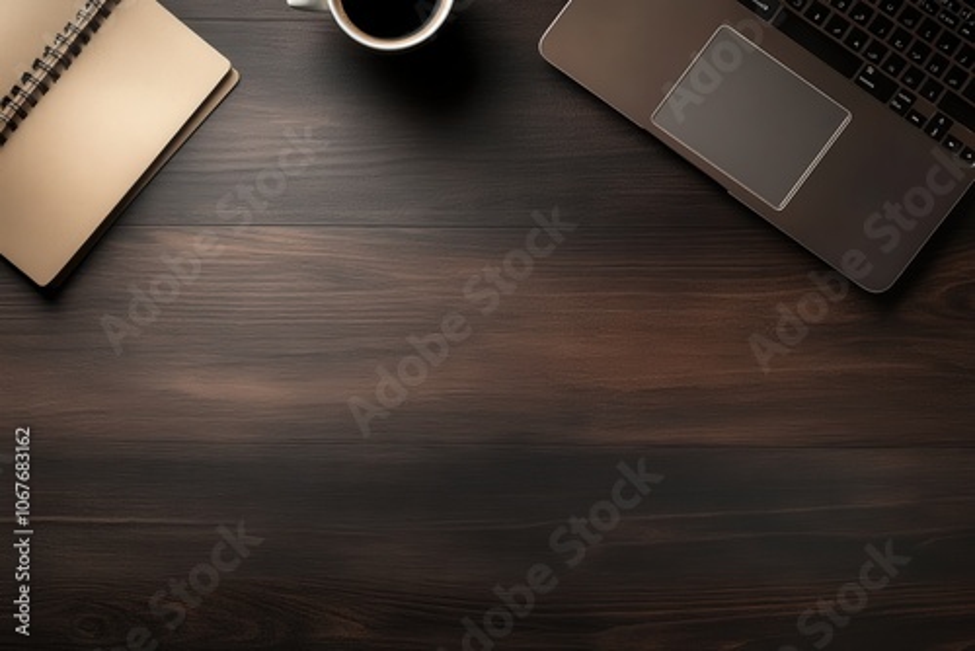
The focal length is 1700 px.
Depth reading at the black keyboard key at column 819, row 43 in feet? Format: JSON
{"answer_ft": 4.3}
